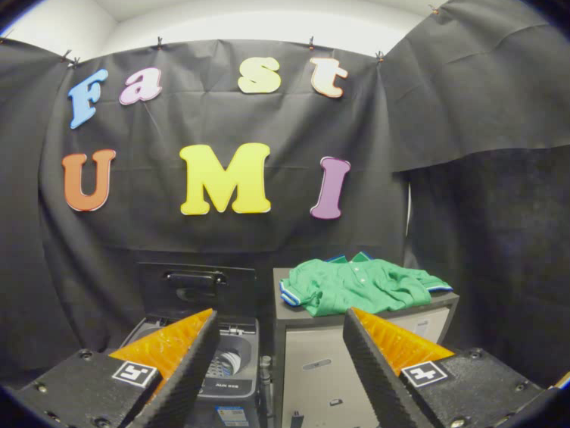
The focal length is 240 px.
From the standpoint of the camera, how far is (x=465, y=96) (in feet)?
1.790

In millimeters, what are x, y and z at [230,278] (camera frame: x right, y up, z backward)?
(-155, -209, -660)

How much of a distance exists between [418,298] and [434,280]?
0.263 feet

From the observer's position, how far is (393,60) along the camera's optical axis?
35.08 inches

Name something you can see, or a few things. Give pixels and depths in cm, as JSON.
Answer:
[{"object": "small grey box-shaped cabinet", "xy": [324, 388], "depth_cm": 41.0}, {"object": "small grey top-loading washing machine", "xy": [232, 396], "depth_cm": 38.0}]

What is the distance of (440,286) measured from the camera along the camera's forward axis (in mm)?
412

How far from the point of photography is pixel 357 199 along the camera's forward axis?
1031mm

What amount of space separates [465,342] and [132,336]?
1132 millimetres

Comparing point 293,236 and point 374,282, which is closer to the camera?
point 374,282

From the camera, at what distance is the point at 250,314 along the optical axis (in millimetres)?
673

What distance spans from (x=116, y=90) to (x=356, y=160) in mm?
1244

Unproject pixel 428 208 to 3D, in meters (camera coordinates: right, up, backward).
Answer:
(0.582, 0.027, -0.865)

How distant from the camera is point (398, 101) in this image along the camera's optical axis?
92.6 centimetres

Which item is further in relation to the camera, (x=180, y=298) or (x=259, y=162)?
(x=259, y=162)

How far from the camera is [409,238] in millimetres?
976

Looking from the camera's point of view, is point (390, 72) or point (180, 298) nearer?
point (180, 298)

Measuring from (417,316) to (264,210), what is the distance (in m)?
0.715

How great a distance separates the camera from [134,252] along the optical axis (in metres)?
0.913
